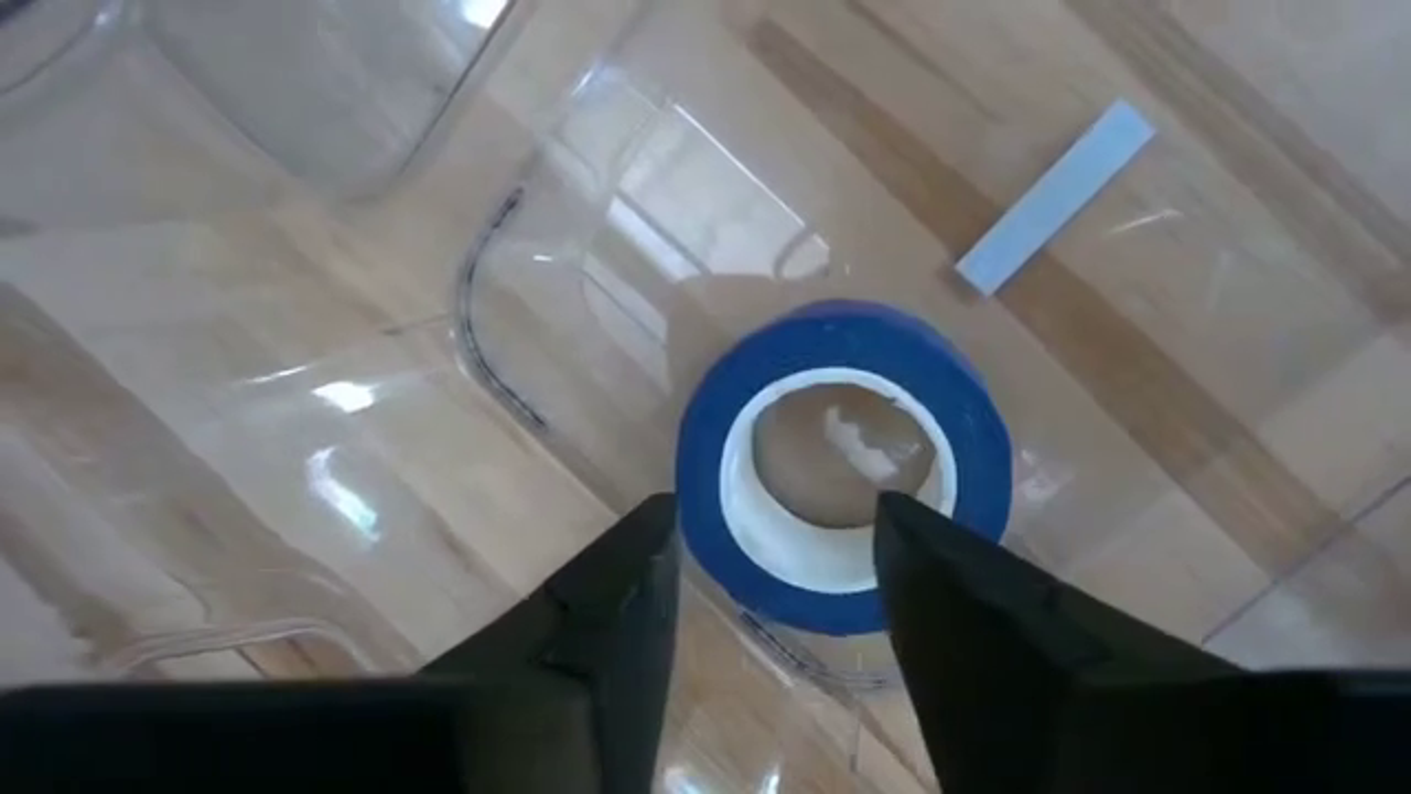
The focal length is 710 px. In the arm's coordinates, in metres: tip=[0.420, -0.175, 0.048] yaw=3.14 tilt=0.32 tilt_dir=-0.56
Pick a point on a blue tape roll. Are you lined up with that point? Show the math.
Blue tape roll: pixel (854, 334)
Spot straight below the gripper: (827, 447)
Error right in the picture ≈ 0.007 m
Error up in the picture ≈ 0.026 m
Picture right, in the arm's axes = (cos(yaw), sin(yaw)) = (cos(3.14), sin(3.14)) = (-1.000, 0.002)
Picture up, in the arm's axes = (-sin(yaw), cos(yaw)) = (-0.002, -1.000)
Move = error right · picture right + error up · picture up = 0.007 · (-1.000, 0.002) + 0.026 · (-0.002, -1.000) = (-0.007, -0.026) m
Target = tip + move = (0.420, -0.175) + (-0.007, -0.026) = (0.413, -0.201) m
Distance to move = √((-0.007)² + (-0.026)²) = 0.027 m
Lined up (within 0.02 m)? 0.027 ≥ 0.02, so no
